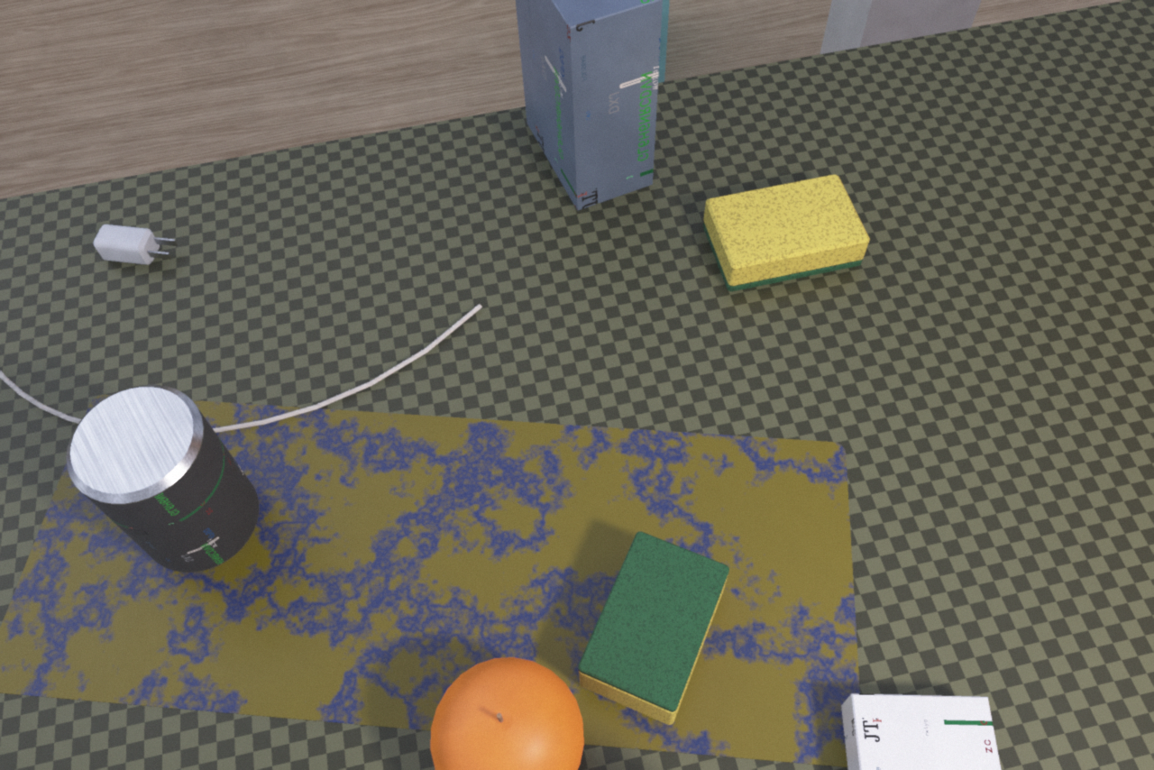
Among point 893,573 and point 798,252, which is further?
point 798,252

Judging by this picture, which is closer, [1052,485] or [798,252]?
[1052,485]

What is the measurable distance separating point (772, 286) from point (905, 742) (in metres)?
0.327

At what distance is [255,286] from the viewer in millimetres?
729

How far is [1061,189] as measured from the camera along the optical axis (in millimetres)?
756

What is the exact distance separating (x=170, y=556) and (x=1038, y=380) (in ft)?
1.873

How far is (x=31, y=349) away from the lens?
0.705 meters

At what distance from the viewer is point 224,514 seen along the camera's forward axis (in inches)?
22.90

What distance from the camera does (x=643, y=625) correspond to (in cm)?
54.9

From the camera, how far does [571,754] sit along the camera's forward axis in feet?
1.635

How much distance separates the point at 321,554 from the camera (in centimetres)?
61.6

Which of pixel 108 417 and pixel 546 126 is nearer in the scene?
pixel 108 417

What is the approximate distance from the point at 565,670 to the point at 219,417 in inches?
11.56

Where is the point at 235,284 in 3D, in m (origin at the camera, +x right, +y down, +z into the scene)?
(-0.253, -0.075, 0.731)

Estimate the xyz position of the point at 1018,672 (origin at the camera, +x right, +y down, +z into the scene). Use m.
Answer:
(0.254, 0.166, 0.568)

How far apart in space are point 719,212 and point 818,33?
159.4 centimetres

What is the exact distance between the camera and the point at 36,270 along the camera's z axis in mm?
743
